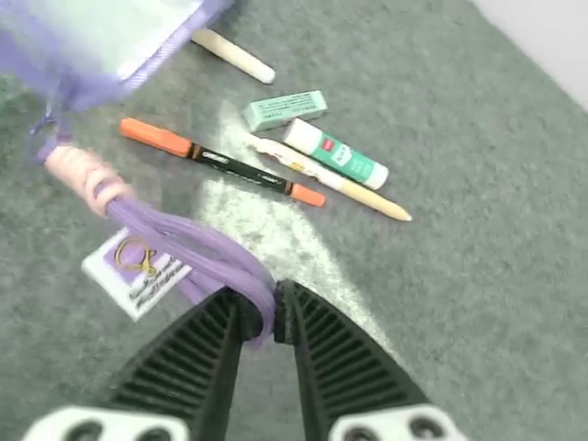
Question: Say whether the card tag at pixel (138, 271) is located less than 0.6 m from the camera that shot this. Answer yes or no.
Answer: yes

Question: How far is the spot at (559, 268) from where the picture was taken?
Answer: 0.404 m

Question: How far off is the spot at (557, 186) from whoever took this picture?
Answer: 0.435 m

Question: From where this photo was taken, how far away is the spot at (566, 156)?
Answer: 0.457 m

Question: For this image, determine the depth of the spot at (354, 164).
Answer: 0.305 m

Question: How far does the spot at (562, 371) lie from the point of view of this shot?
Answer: 0.371 m

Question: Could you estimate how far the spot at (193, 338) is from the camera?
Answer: 0.099 m

